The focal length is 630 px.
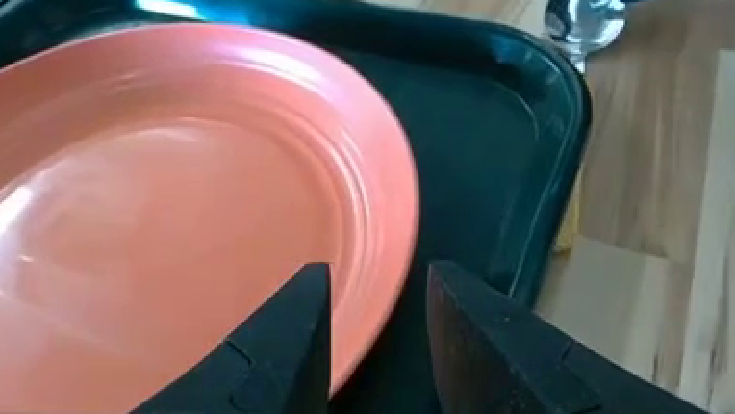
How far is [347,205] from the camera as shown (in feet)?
0.85

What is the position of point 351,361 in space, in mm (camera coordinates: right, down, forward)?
(-5, 46, 189)

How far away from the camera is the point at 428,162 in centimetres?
29.0

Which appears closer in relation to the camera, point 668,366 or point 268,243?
point 668,366

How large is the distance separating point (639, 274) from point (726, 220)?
4.6cm

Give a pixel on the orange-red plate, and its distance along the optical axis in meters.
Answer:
[95,218], 0.276 meters

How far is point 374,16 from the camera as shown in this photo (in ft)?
1.11

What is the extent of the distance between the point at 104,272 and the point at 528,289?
16.9 centimetres

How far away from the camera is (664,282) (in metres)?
0.24

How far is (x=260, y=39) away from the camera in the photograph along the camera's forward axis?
1.006 ft

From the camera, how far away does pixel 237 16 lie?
0.37 m

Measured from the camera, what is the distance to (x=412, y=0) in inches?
15.08

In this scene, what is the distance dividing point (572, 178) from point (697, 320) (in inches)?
2.66

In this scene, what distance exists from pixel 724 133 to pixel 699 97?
2.6cm

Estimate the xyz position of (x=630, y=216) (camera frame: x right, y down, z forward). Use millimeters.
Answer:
(108, 4, 263)

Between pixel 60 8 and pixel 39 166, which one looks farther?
pixel 60 8

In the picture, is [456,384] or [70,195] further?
[70,195]

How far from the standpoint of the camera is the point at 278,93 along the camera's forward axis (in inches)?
11.95
